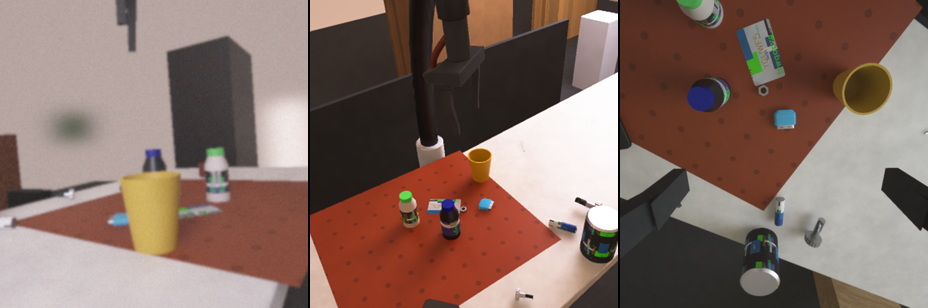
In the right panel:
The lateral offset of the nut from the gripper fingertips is 2.7 cm to the left.
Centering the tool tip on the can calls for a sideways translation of 3.2 cm to the left.
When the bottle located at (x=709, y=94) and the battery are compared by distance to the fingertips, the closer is the bottle.
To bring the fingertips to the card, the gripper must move 2.8 cm to the left, 8.9 cm up and 26.7 cm forward.
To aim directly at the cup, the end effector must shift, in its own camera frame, up.
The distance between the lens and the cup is 33.5 cm.
